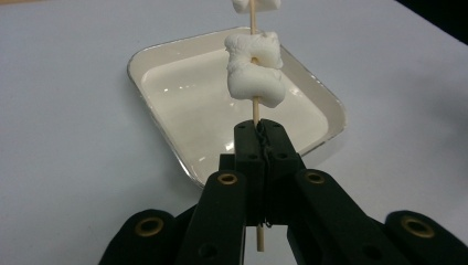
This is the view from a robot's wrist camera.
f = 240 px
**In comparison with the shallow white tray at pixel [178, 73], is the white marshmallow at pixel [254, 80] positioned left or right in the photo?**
right

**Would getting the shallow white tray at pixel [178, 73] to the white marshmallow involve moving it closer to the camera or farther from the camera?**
closer

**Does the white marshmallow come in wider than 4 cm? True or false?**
false

